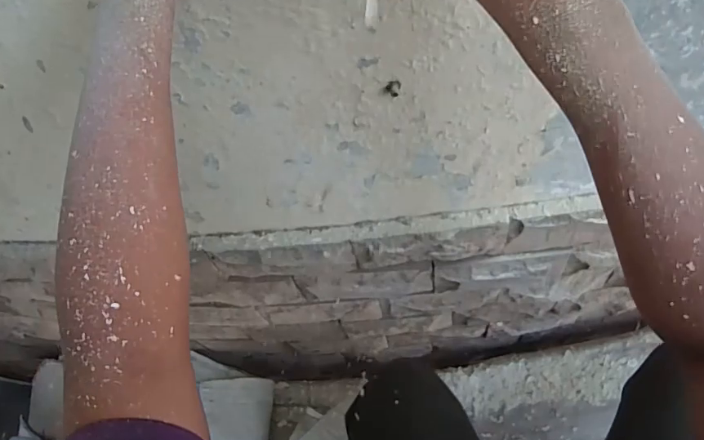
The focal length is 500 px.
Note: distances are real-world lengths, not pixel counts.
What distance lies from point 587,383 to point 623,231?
31.91 inches

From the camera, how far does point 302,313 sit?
0.842 metres

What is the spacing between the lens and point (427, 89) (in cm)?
43.2

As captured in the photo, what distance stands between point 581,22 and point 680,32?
29.6 cm

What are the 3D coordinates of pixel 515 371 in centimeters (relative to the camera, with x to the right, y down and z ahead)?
(31.3, 31.1, 93.4)

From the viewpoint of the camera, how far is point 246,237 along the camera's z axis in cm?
64.7

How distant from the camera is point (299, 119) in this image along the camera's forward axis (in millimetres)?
460

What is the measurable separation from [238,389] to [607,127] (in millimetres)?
941

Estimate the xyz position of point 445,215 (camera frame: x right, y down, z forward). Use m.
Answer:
(0.115, -0.005, 0.618)

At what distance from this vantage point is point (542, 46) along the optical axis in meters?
0.184

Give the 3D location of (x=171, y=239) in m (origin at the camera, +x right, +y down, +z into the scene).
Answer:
(-0.102, 0.013, 0.272)

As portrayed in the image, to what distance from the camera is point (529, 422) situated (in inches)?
33.75

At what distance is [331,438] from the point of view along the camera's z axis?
33.25 inches

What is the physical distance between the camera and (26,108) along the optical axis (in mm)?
436

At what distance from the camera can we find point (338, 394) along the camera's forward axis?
3.194ft
